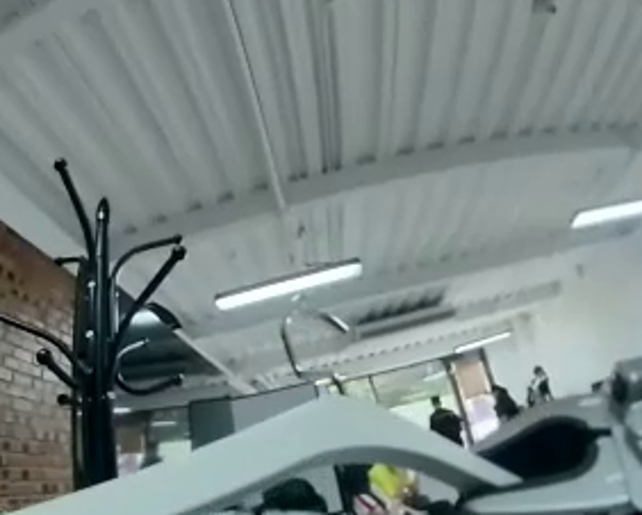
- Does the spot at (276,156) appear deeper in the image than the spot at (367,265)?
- No
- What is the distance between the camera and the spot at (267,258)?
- 2.76 metres
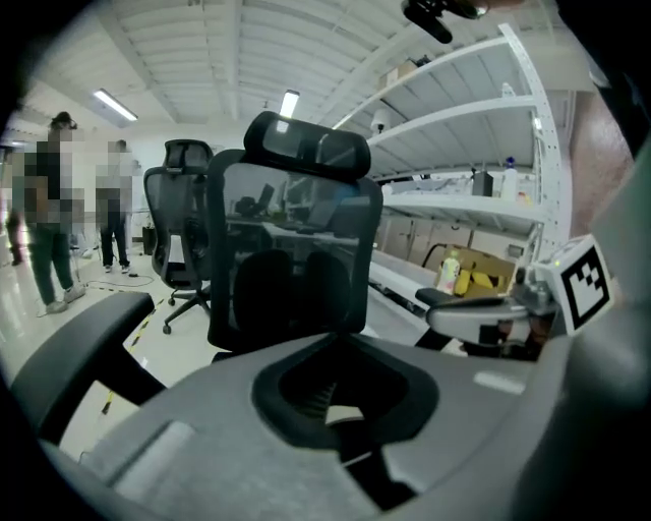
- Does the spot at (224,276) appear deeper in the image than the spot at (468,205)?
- No
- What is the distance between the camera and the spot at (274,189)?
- 0.34 metres
